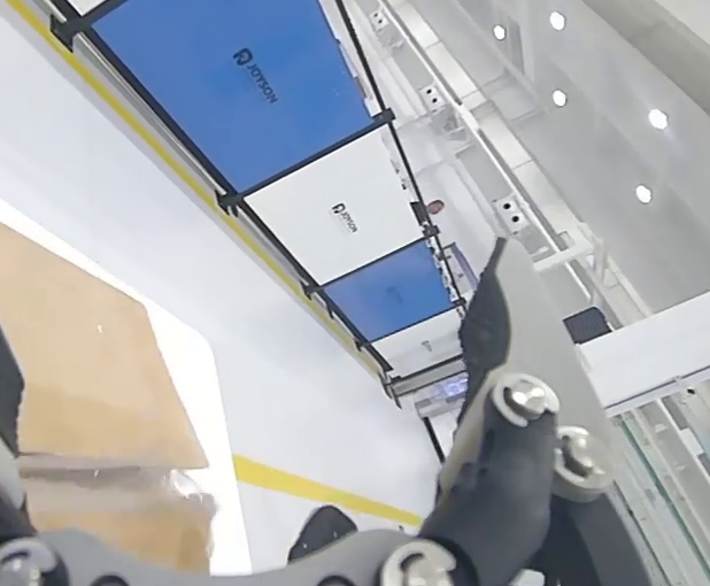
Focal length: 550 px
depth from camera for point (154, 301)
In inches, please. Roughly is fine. 78 inches
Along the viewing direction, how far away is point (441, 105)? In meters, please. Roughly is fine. 6.75 meters
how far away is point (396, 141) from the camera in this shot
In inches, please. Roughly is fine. 125 inches
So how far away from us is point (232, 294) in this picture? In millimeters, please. 2776 millimeters
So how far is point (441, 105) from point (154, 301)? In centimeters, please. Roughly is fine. 558 centimeters
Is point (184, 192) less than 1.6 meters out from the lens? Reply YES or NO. NO
